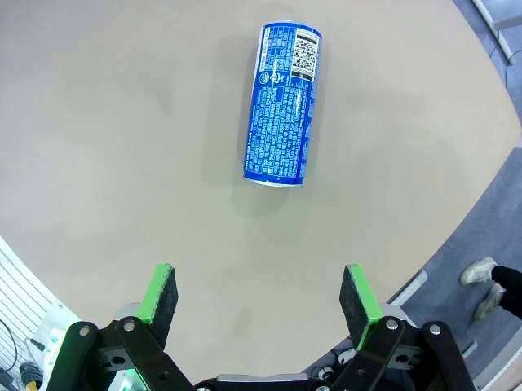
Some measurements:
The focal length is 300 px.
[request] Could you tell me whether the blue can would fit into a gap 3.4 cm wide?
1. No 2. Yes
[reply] 1.
